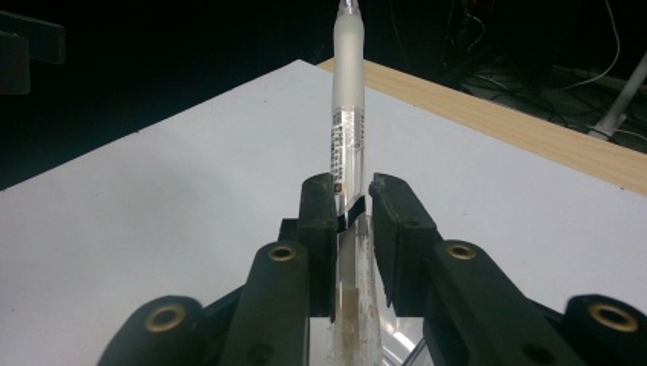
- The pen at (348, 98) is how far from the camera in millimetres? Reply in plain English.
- Roughly 111 mm from the viewpoint.
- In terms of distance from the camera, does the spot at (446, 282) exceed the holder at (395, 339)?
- nope
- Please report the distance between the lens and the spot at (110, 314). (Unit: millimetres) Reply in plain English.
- I'd estimate 215 mm.
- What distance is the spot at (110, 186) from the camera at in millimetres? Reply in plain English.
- It's about 308 mm away.
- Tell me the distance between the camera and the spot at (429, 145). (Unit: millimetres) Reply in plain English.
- Its depth is about 321 mm.
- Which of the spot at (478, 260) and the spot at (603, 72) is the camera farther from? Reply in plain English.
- The spot at (603, 72) is the more distant one.
